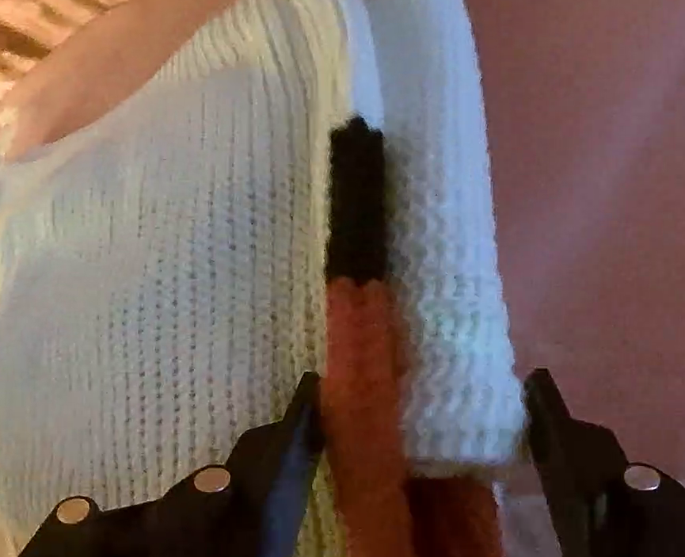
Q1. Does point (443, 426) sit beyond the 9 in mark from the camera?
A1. No.

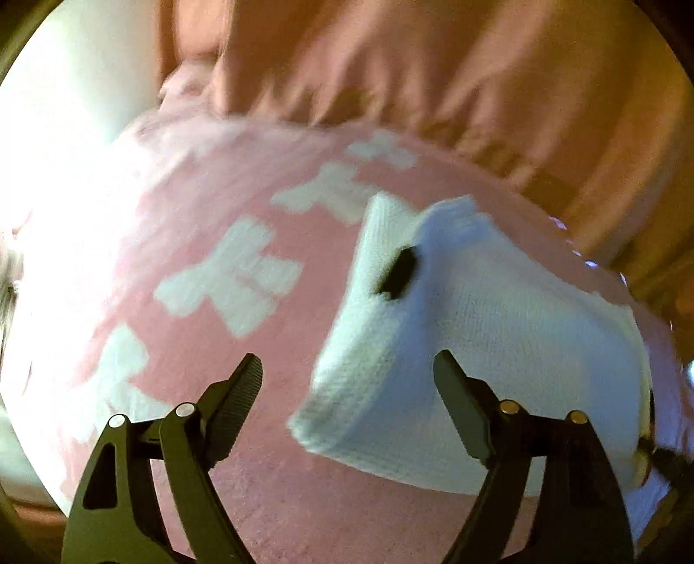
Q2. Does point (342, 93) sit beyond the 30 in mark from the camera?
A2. No.

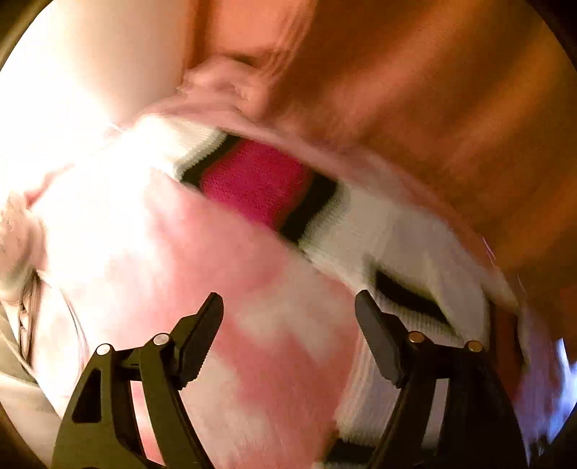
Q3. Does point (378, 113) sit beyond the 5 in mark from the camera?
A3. Yes.

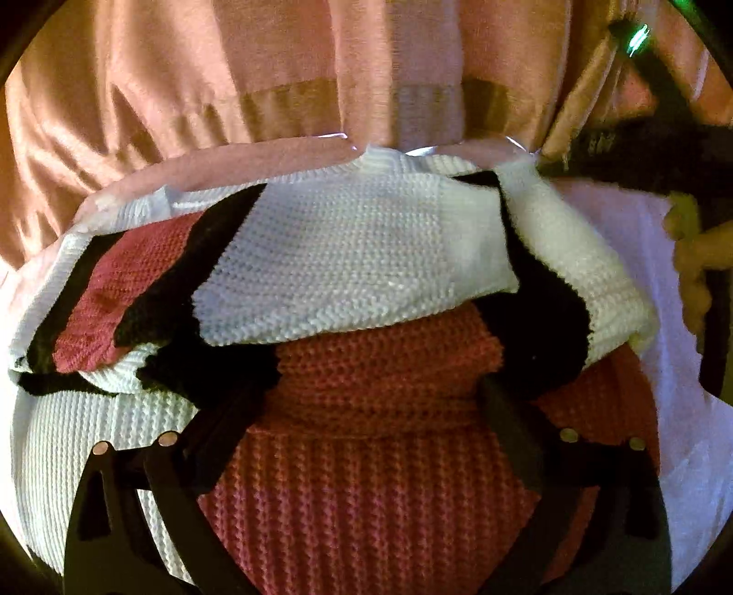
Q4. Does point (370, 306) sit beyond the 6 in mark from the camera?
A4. No.

